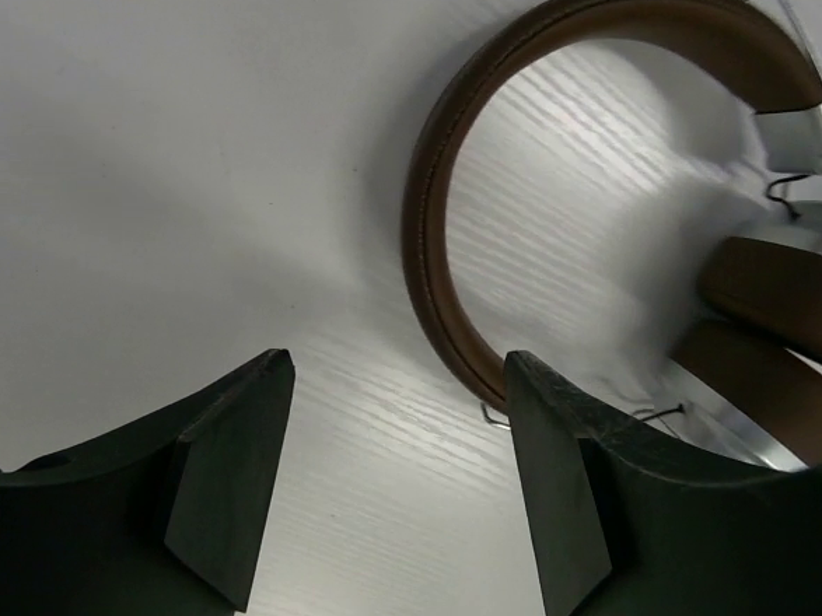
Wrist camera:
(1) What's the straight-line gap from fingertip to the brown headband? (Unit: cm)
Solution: Around 13.4 centimeters.
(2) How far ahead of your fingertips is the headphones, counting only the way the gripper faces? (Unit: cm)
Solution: Around 3.1 centimeters.
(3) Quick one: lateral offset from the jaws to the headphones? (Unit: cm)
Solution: 12.2 centimeters to the right.
